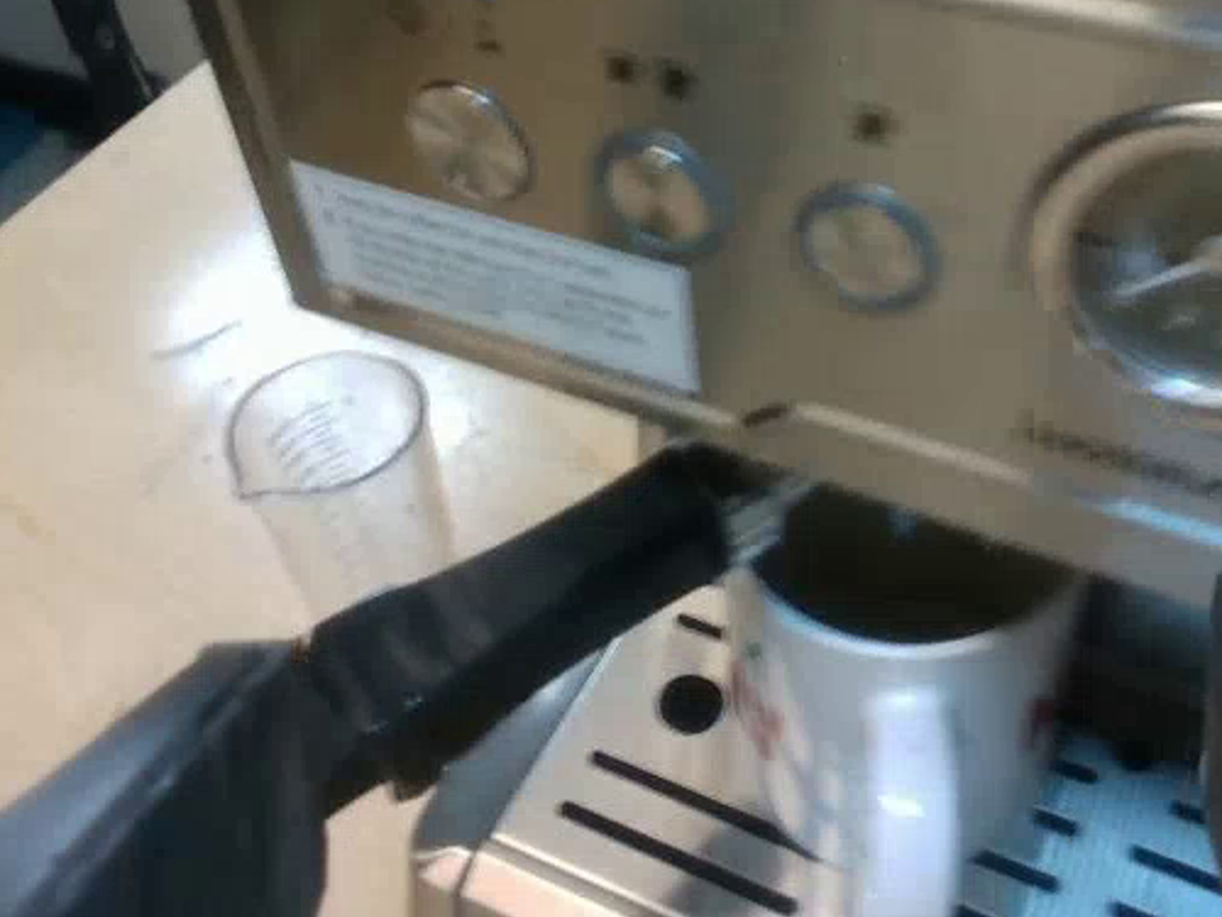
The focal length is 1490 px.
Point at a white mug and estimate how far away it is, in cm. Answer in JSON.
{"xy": [893, 717], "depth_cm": 29.6}
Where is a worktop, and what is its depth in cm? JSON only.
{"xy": [86, 375], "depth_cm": 57.5}
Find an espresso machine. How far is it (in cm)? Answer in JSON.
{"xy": [917, 57], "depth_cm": 16.9}
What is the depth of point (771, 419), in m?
0.22
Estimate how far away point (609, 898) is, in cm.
35.9
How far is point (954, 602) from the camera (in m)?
0.31
